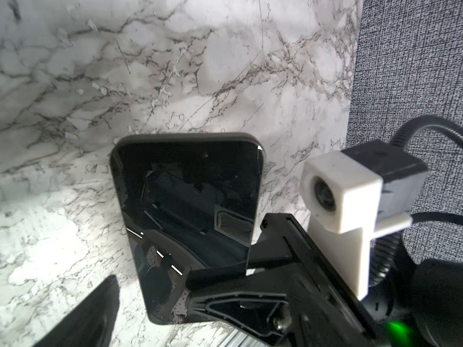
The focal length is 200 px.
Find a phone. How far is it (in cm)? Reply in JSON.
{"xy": [188, 179], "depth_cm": 9.4}
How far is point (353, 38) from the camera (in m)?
0.391
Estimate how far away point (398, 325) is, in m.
0.151
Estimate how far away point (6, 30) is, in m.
0.103
